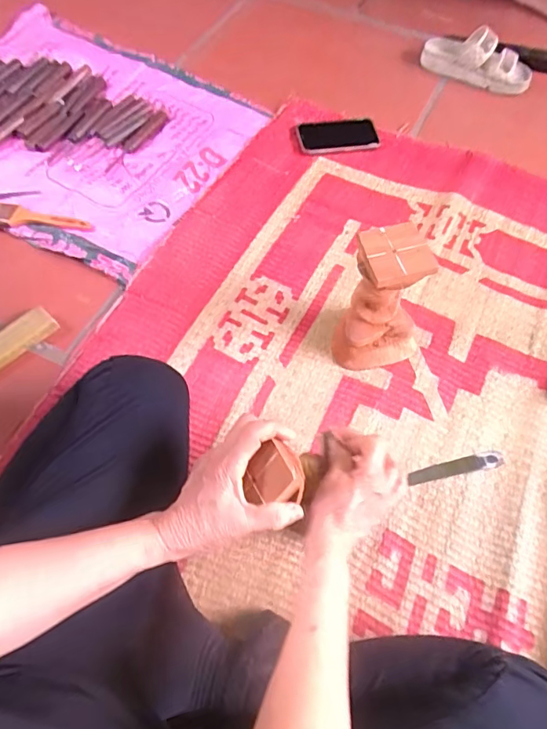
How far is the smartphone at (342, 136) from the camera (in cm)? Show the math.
Opposite edges: (296, 139), (377, 133)
Real size across the line of sight: about 15.4 cm
Size in the image = sqrt((377 - 296)^2 + (139 - 133)^2) = 81 px
Focal length: about 470 px
Depth = focal length * real size / size in the image = 470 * 15.4 / 81 = 89.4 cm
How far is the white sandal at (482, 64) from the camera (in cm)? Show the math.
Opposite edges: (424, 42), (532, 78)
Real size across the line of sight: about 23.1 cm
Size in the image = sqrt((532 - 424)^2 + (78 - 42)^2) = 114 px
Depth = focal length * real size / size in the image = 470 * 23.1 / 114 = 95.2 cm
